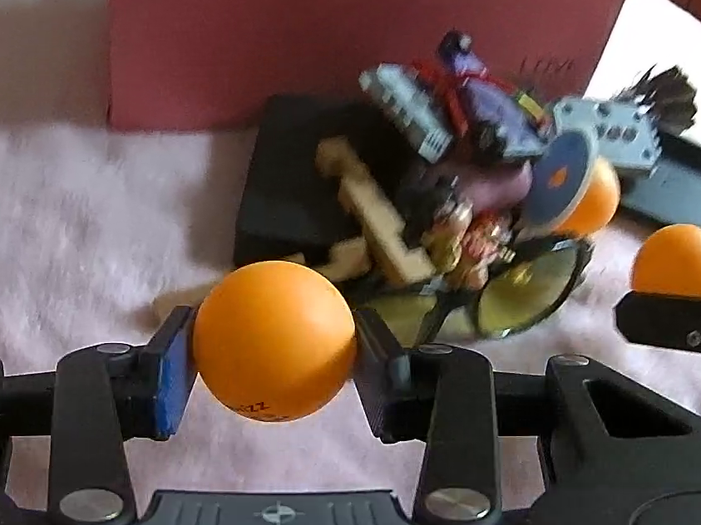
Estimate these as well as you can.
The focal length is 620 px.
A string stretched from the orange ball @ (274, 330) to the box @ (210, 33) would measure 7in.
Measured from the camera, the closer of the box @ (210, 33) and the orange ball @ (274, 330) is the orange ball.
